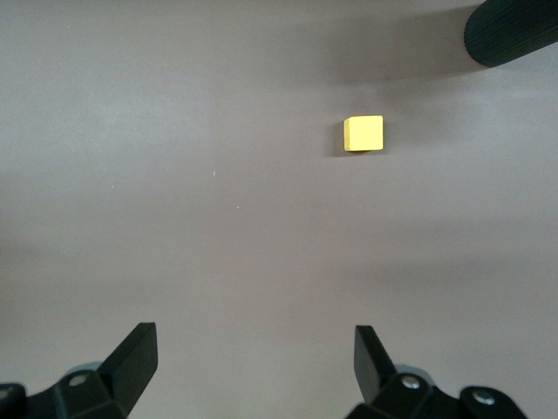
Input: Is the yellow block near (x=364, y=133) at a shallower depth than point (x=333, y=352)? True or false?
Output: true
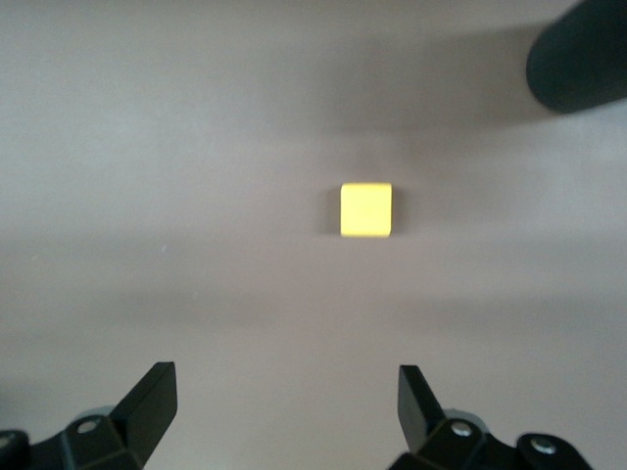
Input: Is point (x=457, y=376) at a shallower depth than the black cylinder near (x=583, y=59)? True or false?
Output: false
